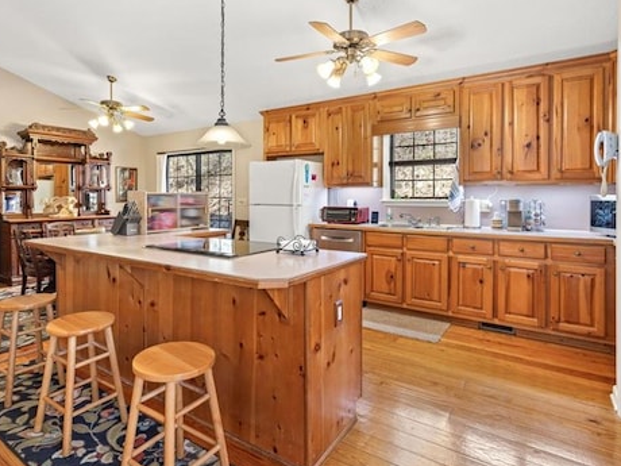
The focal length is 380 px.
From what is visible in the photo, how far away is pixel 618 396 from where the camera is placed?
2323 millimetres

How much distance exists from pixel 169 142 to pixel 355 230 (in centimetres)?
437

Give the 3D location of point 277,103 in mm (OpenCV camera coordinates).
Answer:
(-460, -1745, 5042)

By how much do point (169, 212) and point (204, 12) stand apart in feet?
6.36

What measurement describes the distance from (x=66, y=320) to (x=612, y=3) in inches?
165

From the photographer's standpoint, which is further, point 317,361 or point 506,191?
point 506,191

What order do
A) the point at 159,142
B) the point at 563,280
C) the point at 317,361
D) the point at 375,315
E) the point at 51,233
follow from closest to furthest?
the point at 317,361 → the point at 563,280 → the point at 375,315 → the point at 51,233 → the point at 159,142

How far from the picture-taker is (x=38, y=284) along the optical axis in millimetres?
3773

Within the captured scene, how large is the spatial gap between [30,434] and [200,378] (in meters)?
0.91

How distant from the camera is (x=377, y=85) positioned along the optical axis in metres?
4.33

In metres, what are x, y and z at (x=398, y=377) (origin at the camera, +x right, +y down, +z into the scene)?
(0.60, 0.99, 2.72)

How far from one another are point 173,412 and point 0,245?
17.9 feet

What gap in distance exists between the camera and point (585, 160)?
346cm

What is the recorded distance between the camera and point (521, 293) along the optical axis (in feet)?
11.4

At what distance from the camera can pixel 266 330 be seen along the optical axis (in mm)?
1775

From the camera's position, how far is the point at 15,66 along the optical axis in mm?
5140

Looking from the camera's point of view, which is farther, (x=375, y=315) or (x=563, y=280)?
(x=375, y=315)

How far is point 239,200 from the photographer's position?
20.0 ft

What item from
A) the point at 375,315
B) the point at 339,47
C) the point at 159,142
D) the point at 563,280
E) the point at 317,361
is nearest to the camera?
the point at 317,361

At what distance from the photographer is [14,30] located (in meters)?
4.22

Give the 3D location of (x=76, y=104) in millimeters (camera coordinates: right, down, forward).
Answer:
(-3983, -2177, 6105)

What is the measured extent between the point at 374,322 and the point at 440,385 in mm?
1265

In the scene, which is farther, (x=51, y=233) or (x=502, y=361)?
(x=51, y=233)
